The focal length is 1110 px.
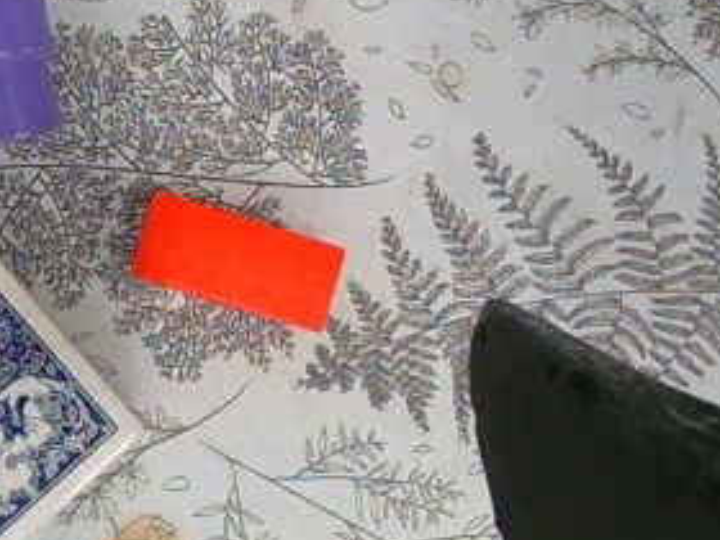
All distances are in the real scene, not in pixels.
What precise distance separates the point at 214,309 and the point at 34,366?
0.056 metres

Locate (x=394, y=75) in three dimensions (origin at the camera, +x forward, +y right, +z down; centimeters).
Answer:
(32.5, 0.9, -5.7)

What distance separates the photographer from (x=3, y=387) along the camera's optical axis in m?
0.275

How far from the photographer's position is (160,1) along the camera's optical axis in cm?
30.4

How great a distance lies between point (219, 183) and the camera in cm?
31.0

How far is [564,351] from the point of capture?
0.125 m

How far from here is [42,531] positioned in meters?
0.297

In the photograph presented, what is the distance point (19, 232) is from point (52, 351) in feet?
0.122

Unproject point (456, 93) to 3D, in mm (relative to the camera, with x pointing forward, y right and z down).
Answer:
(331, 27, -52)

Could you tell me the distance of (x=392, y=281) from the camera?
326mm

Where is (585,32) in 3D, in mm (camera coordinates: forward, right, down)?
(343, 65, -71)

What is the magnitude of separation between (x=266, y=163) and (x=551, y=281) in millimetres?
92

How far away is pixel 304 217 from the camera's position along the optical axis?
318 mm

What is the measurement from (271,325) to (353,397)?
31 millimetres

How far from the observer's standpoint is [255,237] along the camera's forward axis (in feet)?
0.973

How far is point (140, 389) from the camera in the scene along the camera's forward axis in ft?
1.000

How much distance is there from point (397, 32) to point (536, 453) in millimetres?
215
